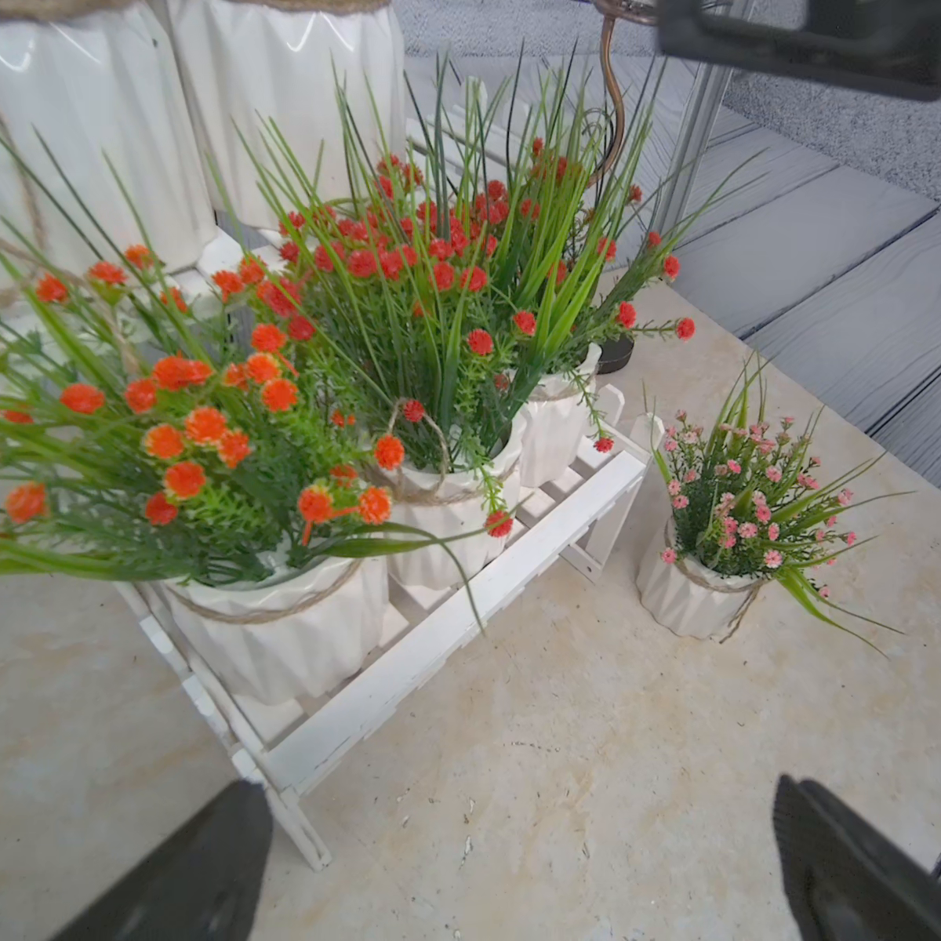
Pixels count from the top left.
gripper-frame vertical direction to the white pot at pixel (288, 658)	Down
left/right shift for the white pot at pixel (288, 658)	Left 8.7cm
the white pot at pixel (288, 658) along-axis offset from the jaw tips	9.9cm
